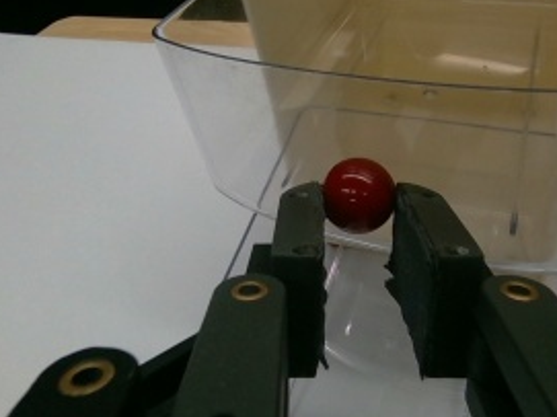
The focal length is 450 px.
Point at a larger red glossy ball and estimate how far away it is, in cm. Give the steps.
Position in the image: (360, 185)
Endpoints: (358, 159), (358, 233)
Size in the image = 233 - 159 = 74 px
Real size: about 1.9 cm
Distance from the camera = focal length * real size / size in the image = 450 * 1.9 / 74 = 11.6 cm
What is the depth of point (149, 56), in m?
0.46
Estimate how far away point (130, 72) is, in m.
0.44
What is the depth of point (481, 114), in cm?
12.0
